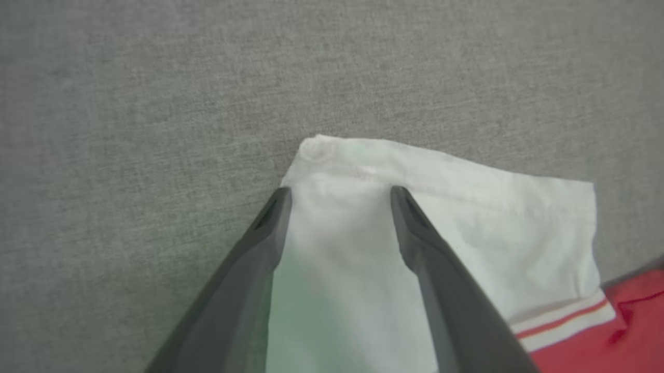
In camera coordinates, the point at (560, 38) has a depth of 0.118m.
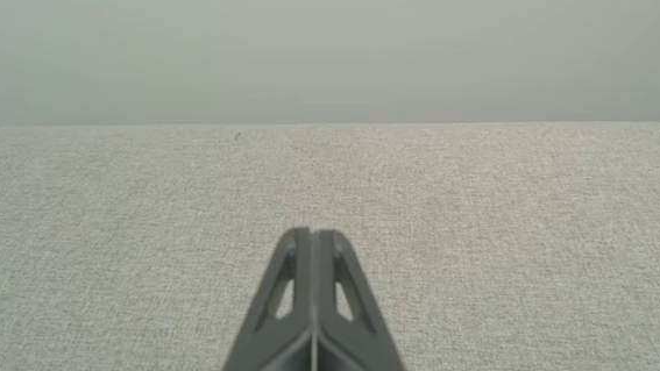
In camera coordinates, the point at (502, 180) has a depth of 0.414m.
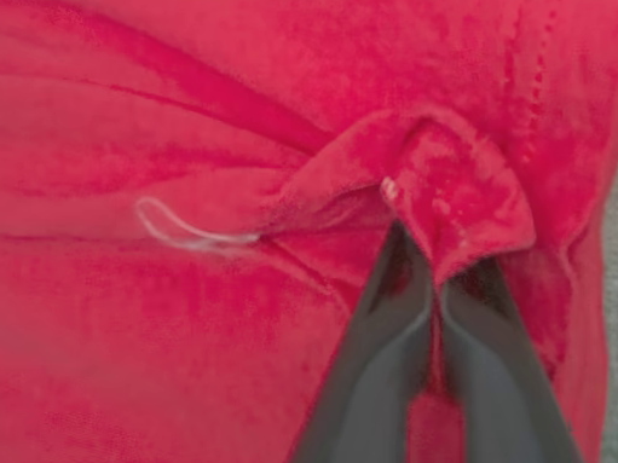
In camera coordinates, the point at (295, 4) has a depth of 0.110m.
